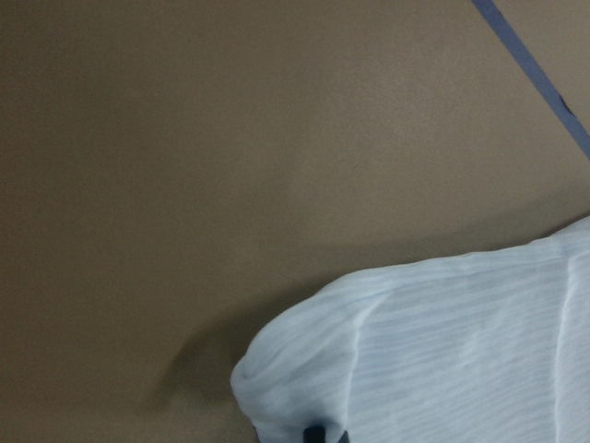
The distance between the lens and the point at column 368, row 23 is 0.178 metres.
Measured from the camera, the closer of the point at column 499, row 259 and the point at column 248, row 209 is the point at column 248, row 209.
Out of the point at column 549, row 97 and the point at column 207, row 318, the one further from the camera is the point at column 549, row 97.
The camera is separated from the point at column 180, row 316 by 0.151 metres.
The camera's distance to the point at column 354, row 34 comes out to 0.175 metres.
